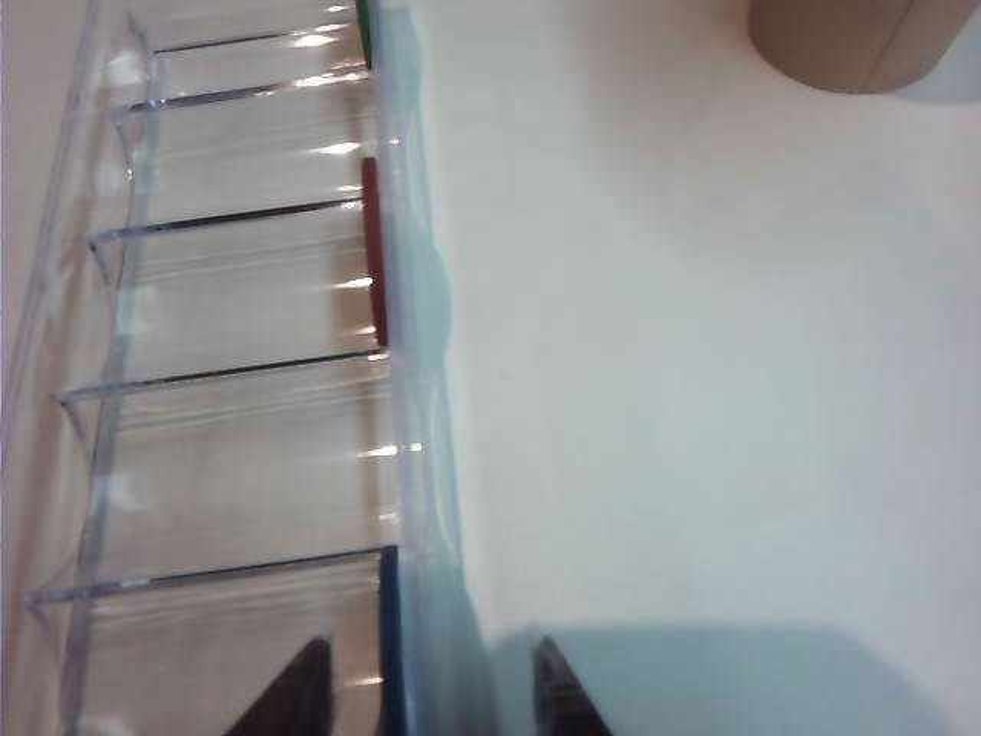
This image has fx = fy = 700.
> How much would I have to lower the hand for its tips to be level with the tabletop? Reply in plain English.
To bring its tips level with the tabletop, the hand must descend 4.0 centimetres.
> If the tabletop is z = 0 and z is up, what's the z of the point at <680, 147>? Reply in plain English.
The point at <680, 147> is 0.0 centimetres above the tabletop.
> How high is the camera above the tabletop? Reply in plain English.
The lens's height over the tabletop is 14.1 centimetres.
